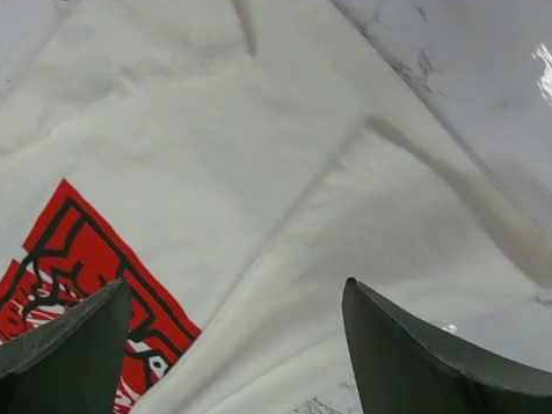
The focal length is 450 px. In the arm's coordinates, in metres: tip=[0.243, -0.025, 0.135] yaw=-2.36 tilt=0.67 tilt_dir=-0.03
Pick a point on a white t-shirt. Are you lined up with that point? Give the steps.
White t-shirt: pixel (209, 143)
Spot straight below the gripper: (344, 188)
Error right in the picture: about -0.086 m
Error up in the picture: about 0.017 m
Picture right, in the arm's axes = (cos(yaw), sin(yaw)) = (cos(-2.36), sin(-2.36)) = (-0.710, -0.704)
Picture up, in the arm's axes = (-sin(yaw), cos(yaw)) = (0.704, -0.710)
Move = error right * picture right + error up * picture up = -0.086 * (-0.710, -0.704) + 0.017 * (0.704, -0.710) = (0.073, 0.048) m
Target = tip + move = (0.243, -0.025) + (0.073, 0.048) = (0.316, 0.023) m
Distance to move = sqrt(0.073^2 + 0.048^2) = 0.087 m
Lined up (within 0.02 m)? 0.087 >= 0.02, so no
